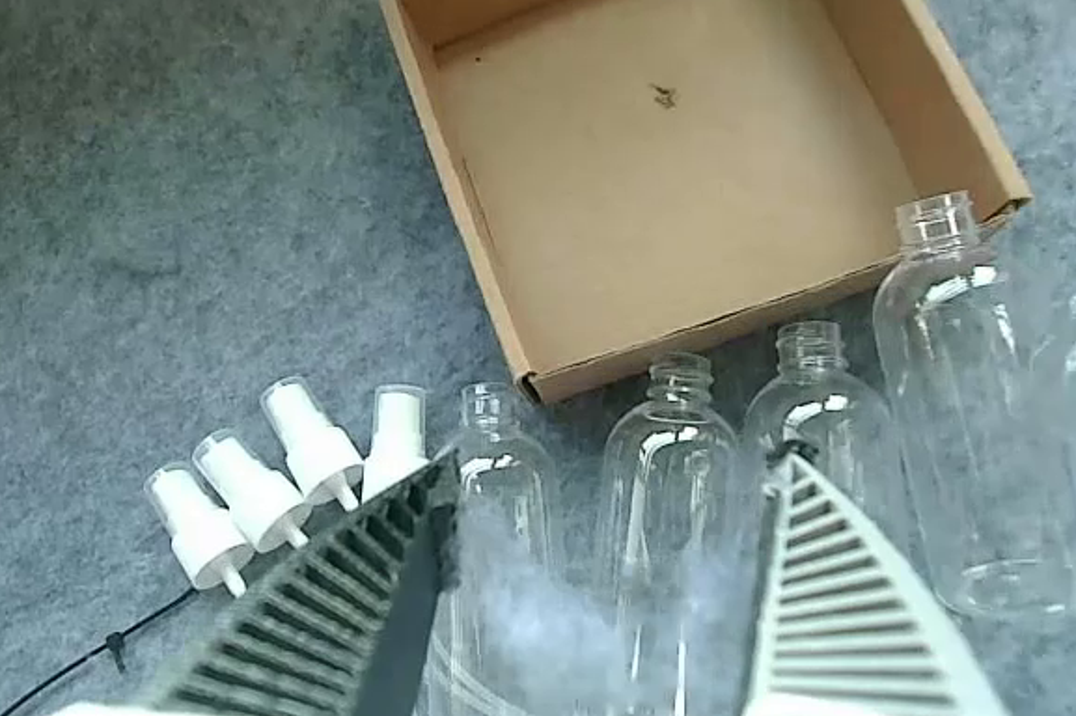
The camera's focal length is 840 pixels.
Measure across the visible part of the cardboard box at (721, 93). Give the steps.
Physical span ~ 15.3 cm
Edges: (447, 195), (931, 16)
Apparent span = sqrt((931 - 447)**2 + (195 - 16)**2) = 516 px
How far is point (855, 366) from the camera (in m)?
0.268
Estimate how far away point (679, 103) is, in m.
0.302
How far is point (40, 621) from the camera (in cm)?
30.2
